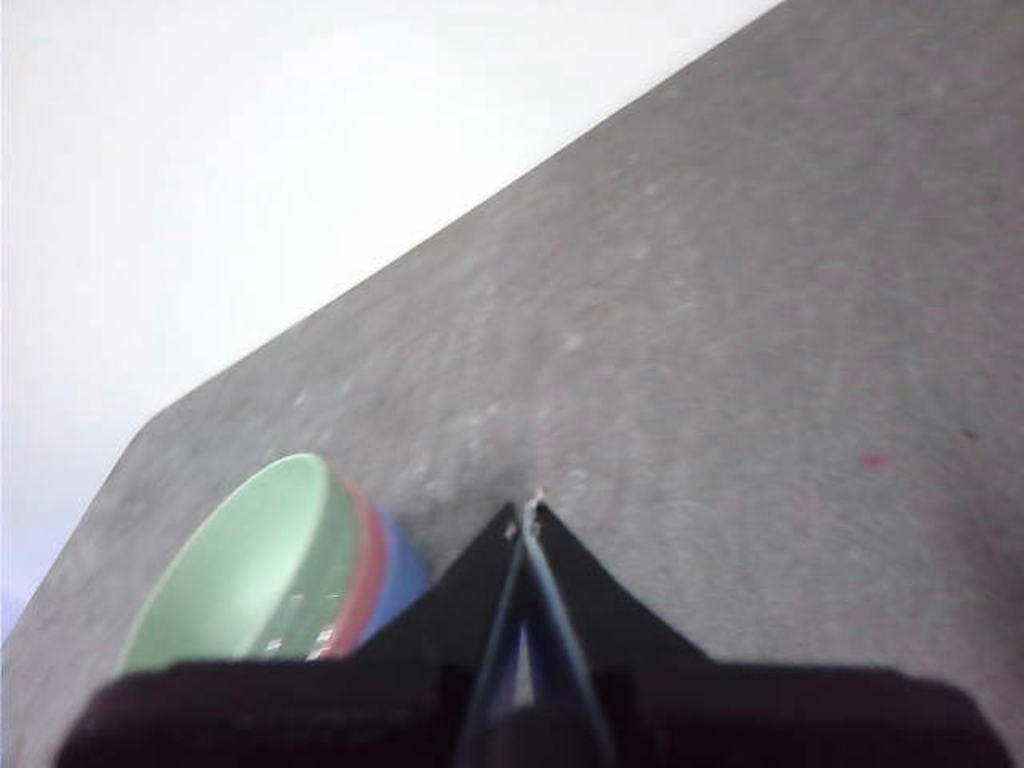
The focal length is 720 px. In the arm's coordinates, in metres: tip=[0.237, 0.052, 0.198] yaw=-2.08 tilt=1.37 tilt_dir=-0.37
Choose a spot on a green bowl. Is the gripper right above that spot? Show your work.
Green bowl: pixel (242, 578)
Going straight down, the gripper lands: below the picture
Gap right in the picture ≈ -0.275 m
Gap up in the picture ≈ 0.188 m
Picture right, in the arm's axes = (cos(yaw), sin(yaw)) = (cos(-2.08), sin(-2.08)) = (-0.487, -0.873)
Picture up, in the arm's axes = (-sin(yaw), cos(yaw)) = (0.873, -0.487)
Move = gap right × picture right + gap up × picture up = -0.275 × (-0.487, -0.873) + 0.188 × (0.873, -0.487) = (0.298, 0.149) m
Target = tip + move = (0.237, 0.052) + (0.298, 0.149) = (0.535, 0.201) m
Distance to move = √(0.298² + 0.149²) = 0.333 m
Lined up (within 0.02 m)? 0.333 ≥ 0.02, so no
